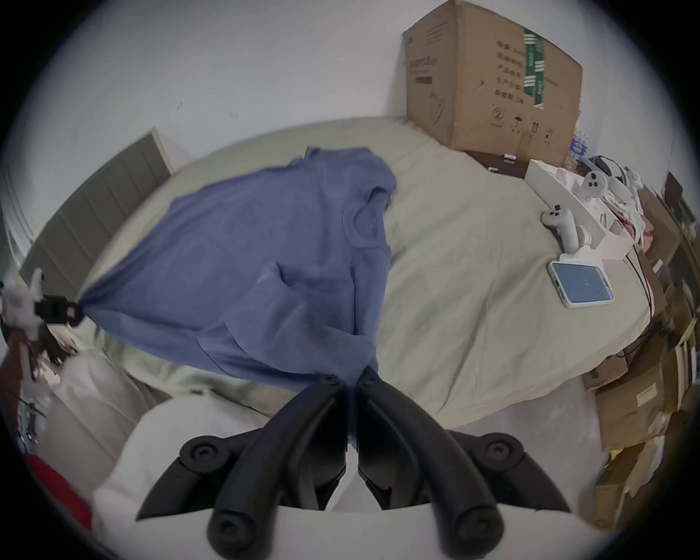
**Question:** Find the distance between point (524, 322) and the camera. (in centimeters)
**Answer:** 16.9

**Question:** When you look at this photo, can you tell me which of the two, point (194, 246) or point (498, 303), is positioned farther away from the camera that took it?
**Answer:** point (194, 246)

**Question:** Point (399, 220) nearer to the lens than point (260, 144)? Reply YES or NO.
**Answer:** YES

